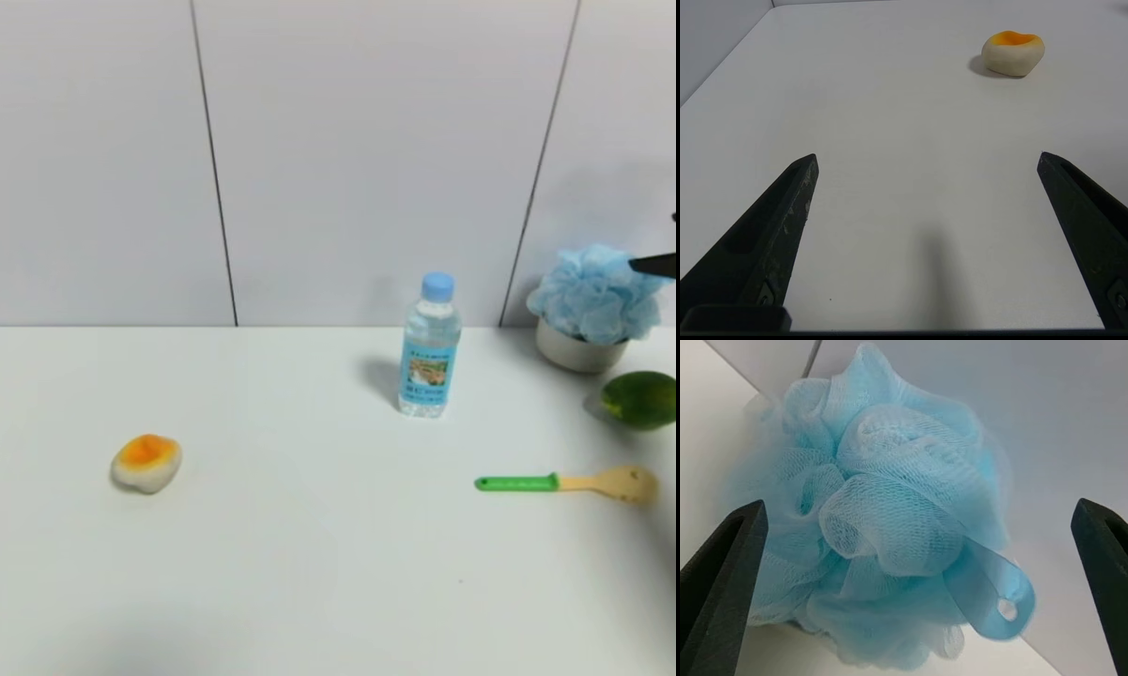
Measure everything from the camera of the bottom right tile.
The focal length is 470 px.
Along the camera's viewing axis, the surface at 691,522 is 0.297 m out.
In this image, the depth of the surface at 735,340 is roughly 0.332 m.
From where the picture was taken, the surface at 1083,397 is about 0.204 m away.
